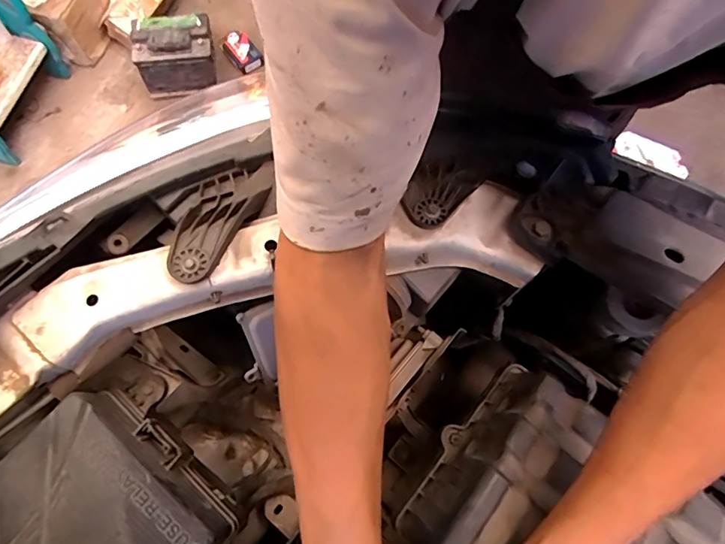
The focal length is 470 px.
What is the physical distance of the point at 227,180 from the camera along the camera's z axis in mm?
400

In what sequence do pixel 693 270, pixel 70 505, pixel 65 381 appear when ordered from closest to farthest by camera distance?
pixel 70 505, pixel 65 381, pixel 693 270

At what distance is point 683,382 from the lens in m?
0.290

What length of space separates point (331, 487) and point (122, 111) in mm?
1747

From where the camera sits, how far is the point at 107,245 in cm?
38.6

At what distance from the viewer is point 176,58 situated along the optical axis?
58.25 inches

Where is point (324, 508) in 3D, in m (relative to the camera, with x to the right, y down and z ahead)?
(-0.024, 0.144, 0.287)

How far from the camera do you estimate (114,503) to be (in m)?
0.318

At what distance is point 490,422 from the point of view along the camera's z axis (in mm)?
440

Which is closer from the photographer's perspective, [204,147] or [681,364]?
[681,364]

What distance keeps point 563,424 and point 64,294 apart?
0.416m

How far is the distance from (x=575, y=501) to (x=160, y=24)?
171.7cm

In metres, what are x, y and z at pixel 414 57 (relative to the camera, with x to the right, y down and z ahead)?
(0.022, -0.093, 0.207)

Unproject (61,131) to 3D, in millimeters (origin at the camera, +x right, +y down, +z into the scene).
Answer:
(-1065, -497, 1597)

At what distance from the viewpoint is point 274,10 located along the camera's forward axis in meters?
0.200

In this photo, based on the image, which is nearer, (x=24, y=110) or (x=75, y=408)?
(x=75, y=408)

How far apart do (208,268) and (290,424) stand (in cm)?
13.2

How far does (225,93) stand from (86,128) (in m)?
0.511

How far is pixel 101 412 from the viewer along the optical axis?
34.6 centimetres

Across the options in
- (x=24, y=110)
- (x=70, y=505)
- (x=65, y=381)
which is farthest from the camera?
(x=24, y=110)

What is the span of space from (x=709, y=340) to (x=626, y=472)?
0.092m

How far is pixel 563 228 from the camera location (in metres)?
0.420

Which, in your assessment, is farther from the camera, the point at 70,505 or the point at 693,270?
the point at 693,270
